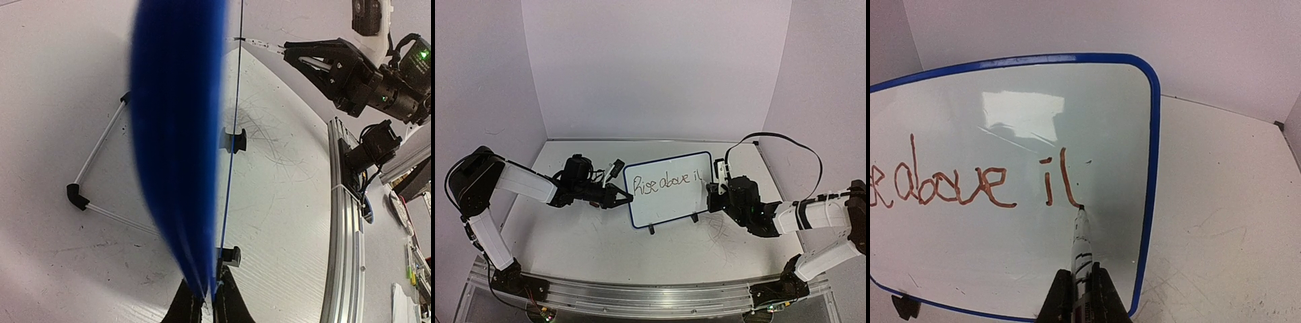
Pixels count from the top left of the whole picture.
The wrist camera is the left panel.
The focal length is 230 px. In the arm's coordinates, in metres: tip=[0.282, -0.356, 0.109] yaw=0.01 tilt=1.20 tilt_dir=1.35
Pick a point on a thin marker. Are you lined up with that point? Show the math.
Thin marker: pixel (259, 44)
Spot straight below the gripper: (145, 290)
Gap right in the image ~ 0.048 m
Gap up in the image ~ 0.235 m
Image right, in the arm's axes = (cos(yaw), sin(yaw)) = (cos(0.01), sin(0.01)) = (1.000, 0.010)
Image up, in the arm's axes = (-sin(yaw), cos(yaw)) = (-0.010, 1.000)
Move = gap right * image right + gap up * image up = 0.048 * (1.000, 0.010) + 0.235 * (-0.010, 1.000) = (0.046, 0.235) m
Target = tip + move = (0.282, -0.356) + (0.046, 0.235) = (0.328, -0.121) m
Distance to move = sqrt(0.046**2 + 0.235**2) = 0.239 m
Lined up (within 0.02 m)? 0.239 >= 0.02, so no
